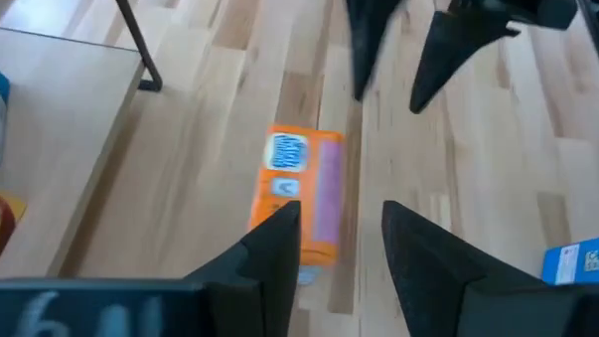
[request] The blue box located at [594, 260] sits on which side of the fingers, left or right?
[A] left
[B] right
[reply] [B] right
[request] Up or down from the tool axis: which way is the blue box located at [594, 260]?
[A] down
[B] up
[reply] [A] down
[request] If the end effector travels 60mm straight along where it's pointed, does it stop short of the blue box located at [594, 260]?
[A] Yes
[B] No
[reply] [A] Yes
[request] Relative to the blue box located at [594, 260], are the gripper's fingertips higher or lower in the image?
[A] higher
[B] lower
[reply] [A] higher
